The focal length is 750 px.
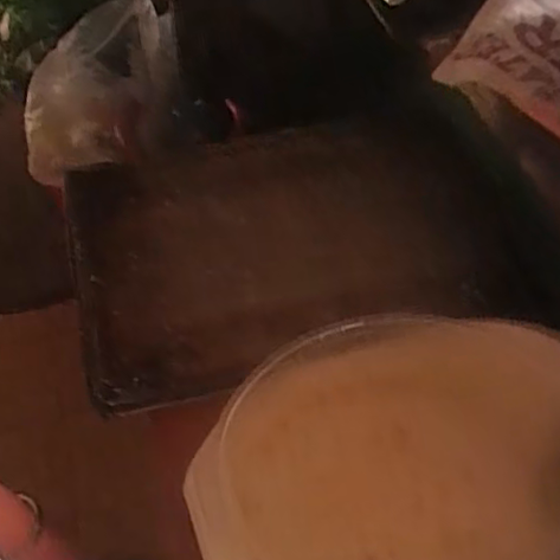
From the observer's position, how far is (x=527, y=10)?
0.712 metres

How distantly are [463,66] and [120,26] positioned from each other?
3.082 ft

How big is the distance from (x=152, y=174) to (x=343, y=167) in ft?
0.764

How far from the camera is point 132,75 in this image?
4.976 feet

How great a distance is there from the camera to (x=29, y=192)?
206.6 cm

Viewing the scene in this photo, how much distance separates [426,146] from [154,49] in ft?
2.607

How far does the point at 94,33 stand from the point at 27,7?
1.609 ft

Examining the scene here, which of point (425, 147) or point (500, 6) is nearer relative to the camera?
point (500, 6)

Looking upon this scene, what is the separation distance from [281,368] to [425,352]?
13.5 cm

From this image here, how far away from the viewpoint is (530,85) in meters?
0.641

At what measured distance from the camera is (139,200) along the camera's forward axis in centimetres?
88.8

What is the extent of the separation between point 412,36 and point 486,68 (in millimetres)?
302

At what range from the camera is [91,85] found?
1.443 metres

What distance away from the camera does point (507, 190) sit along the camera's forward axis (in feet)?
2.683

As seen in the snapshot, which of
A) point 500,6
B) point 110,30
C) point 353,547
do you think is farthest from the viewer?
point 110,30

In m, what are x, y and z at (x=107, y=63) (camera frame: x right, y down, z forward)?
(-0.359, -0.449, 1.536)

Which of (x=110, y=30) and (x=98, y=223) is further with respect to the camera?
(x=110, y=30)

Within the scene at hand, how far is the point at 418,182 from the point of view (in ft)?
2.814

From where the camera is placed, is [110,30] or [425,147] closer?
[425,147]

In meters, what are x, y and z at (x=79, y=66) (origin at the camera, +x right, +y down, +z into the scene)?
(-0.396, -0.421, 1.460)

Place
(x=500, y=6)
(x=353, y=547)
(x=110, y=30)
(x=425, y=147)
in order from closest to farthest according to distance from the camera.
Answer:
(x=353, y=547), (x=500, y=6), (x=425, y=147), (x=110, y=30)

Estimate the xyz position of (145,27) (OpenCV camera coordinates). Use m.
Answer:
(-0.268, -0.497, 1.472)

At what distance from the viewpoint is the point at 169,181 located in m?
0.907
